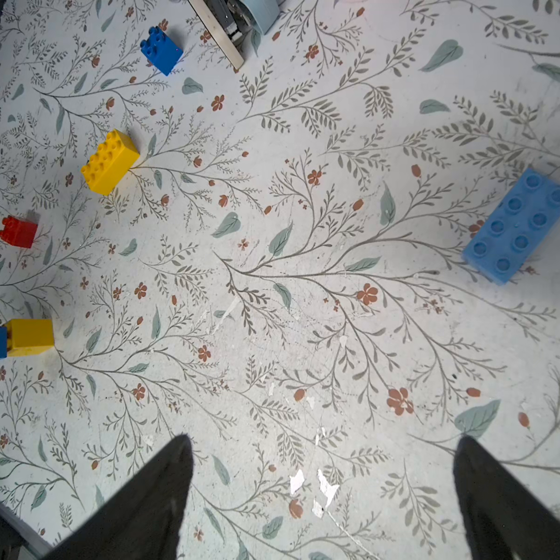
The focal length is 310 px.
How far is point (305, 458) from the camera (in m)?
0.247
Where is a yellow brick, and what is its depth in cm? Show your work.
Position in the image: (116, 154)
Endpoints: (89, 188), (129, 137)
Apparent size = sqrt((129 - 89)**2 + (188 - 137)**2) = 65 px
True size ~ 7.0 cm
Depth = focal length * true size / apparent size = 310 * 7.0 / 65 = 33.4 cm
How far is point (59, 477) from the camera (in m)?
0.342
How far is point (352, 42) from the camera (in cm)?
27.6
